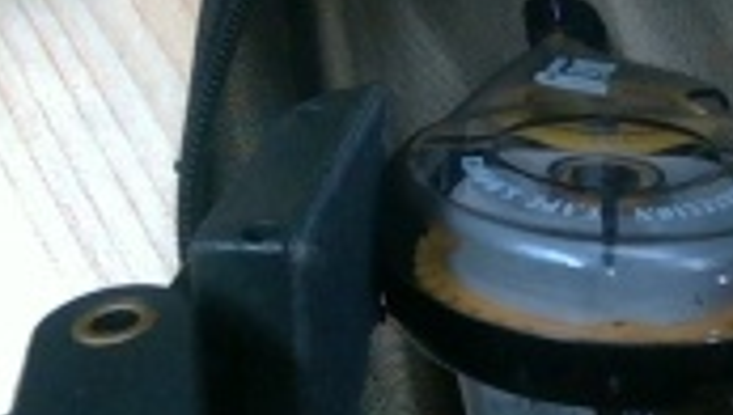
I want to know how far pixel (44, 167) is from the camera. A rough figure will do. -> From the lens, pixel (44, 167) is about 7 inches away.
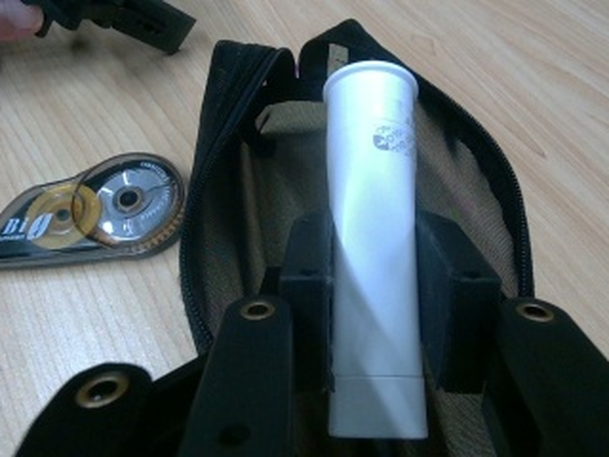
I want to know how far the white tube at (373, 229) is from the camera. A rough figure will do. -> From the lens, the white tube at (373, 229) is about 4 inches away.
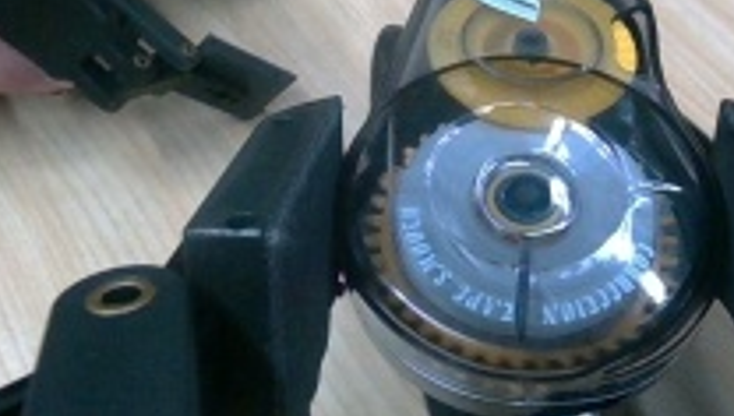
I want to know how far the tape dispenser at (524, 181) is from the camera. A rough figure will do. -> From the lens, the tape dispenser at (524, 181) is about 3 inches away.
